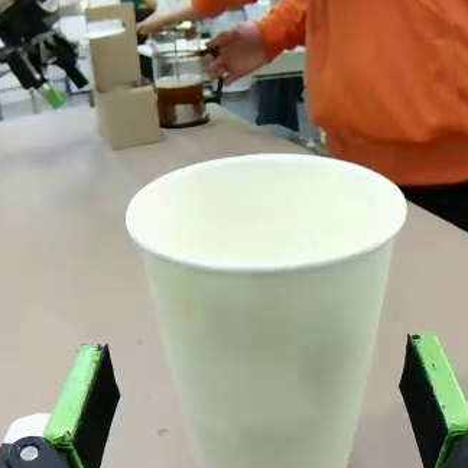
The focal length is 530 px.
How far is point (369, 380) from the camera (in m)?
0.311
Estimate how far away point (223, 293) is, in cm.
13.5
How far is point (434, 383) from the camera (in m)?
0.115
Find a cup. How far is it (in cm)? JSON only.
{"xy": [254, 380], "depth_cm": 14.8}
